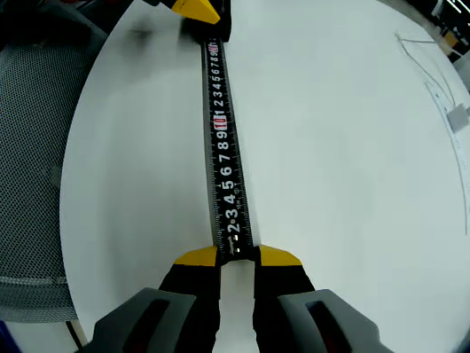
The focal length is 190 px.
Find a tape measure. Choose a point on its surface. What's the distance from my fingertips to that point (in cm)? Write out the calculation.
Where the fingertips would meet: at (242, 237), depth ≈ 12.5 cm
Tape measure: at (227, 189), depth ≈ 11.8 cm
Ahead = object depth − fingertip depth = 11.8 − 12.5 = -0.7 cm
Right of the fingertips ≈ -1.0 cm
Down from the fingertips ≈ -3.8 cm
Distance = √(ahead² + right² + down²) = √((-0.7)² + (-1.0)² + (-3.8)²) = 4.0 cm
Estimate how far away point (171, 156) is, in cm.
14.4
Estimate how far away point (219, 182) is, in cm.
12.0
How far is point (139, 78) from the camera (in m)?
0.173
